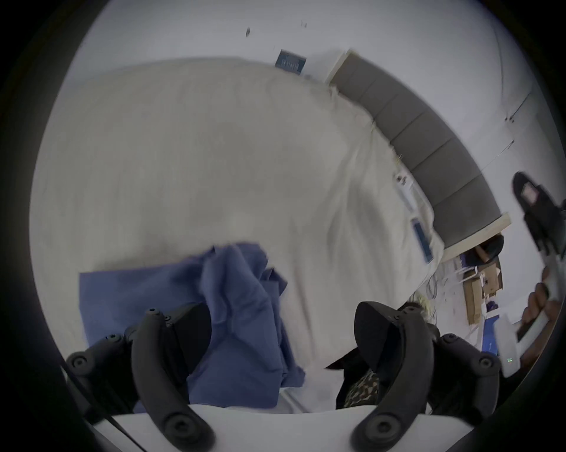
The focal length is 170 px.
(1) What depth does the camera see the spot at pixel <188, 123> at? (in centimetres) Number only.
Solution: 24
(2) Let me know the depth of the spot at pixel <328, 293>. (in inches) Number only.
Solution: 9
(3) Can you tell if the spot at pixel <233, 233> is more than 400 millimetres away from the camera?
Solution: No.
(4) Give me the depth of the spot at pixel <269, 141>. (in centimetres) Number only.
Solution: 30
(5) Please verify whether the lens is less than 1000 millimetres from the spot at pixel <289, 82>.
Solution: Yes.
